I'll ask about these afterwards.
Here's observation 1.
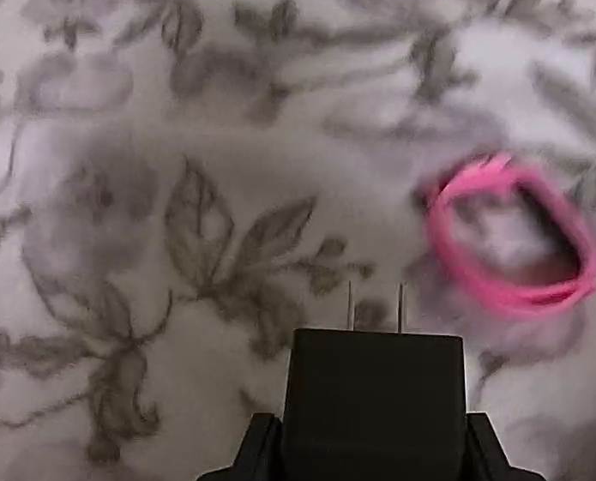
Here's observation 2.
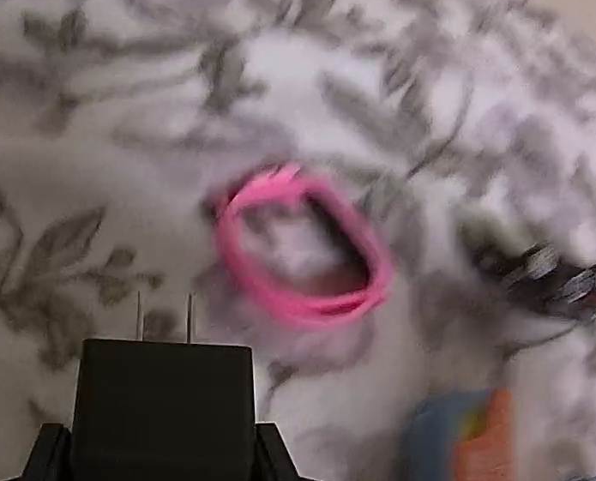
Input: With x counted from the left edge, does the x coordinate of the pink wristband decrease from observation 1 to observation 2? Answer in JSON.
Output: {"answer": "yes"}
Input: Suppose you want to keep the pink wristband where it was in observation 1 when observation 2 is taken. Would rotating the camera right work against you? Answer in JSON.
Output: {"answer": "yes"}
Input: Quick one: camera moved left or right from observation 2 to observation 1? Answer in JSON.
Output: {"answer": "left"}
